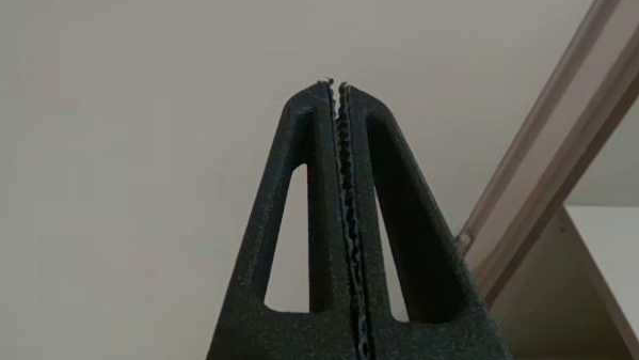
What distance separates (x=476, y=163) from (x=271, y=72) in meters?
0.284

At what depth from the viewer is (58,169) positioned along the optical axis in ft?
1.562

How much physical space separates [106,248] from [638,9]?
473 millimetres

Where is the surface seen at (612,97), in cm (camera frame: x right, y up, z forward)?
(25.5, 7.3, 62.0)

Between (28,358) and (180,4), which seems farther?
(28,358)

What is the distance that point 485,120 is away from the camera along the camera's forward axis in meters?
0.637

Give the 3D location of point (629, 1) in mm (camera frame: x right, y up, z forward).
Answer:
(246, 142, 560)

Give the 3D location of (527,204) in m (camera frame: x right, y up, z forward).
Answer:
(0.214, -0.025, 0.737)

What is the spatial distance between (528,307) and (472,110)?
1.227ft

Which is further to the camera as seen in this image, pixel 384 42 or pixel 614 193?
pixel 614 193

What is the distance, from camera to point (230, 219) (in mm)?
598

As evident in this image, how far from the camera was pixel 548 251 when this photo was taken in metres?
0.796

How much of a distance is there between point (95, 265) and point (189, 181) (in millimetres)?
118

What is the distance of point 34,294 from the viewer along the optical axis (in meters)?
0.571

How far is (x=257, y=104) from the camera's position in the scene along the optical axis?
1.657 feet

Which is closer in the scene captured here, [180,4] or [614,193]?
[180,4]

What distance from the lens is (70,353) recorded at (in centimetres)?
66.3

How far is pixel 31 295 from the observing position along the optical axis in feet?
1.877

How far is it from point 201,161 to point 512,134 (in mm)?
311

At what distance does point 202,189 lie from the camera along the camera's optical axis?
0.555 metres

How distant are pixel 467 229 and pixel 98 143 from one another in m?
0.446
